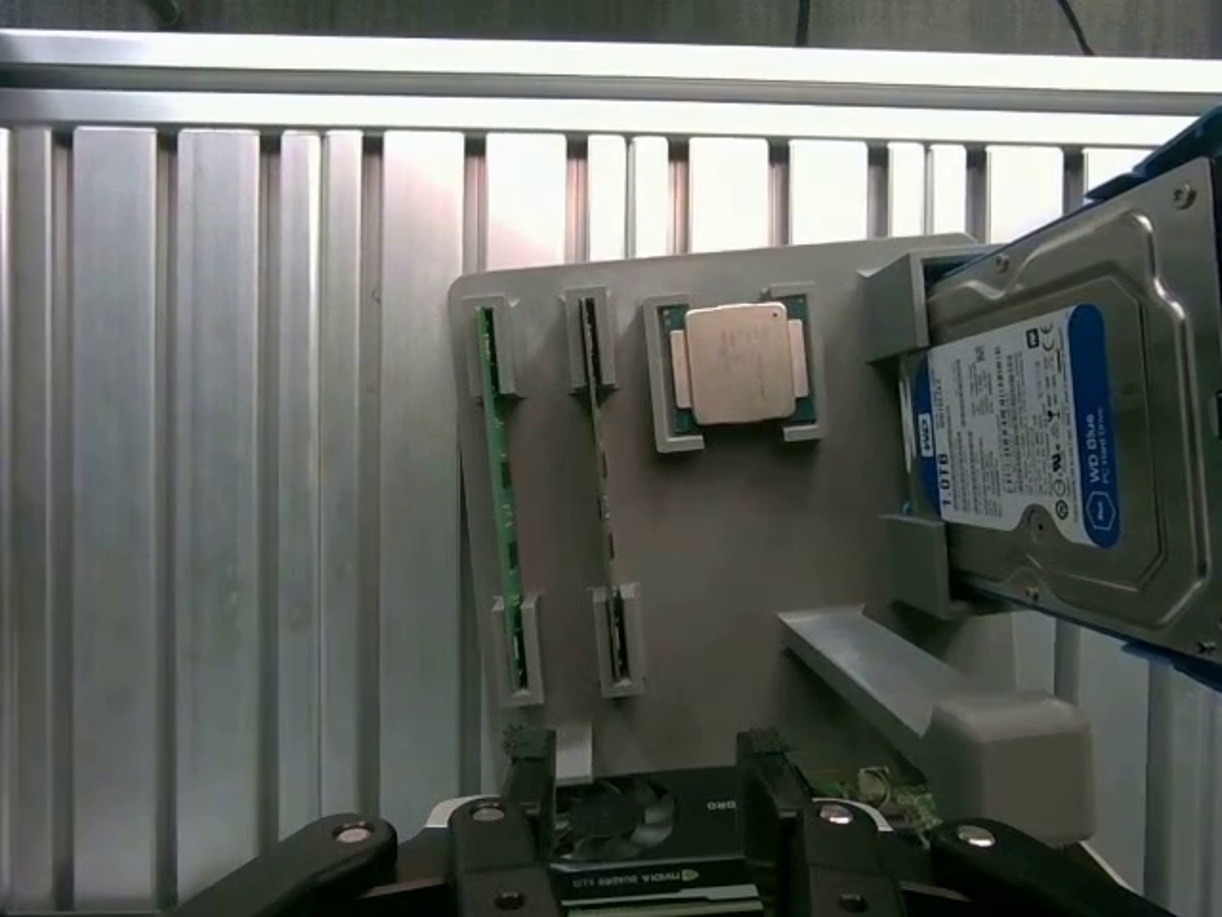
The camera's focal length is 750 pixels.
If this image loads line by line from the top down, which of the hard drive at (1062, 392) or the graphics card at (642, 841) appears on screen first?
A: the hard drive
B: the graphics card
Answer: A
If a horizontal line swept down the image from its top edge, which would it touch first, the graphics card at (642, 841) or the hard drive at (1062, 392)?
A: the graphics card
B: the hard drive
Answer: B
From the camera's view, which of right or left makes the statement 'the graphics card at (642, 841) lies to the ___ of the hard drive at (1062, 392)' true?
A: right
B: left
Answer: B
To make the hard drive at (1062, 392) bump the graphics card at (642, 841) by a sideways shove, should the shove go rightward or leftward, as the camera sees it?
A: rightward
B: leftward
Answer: B
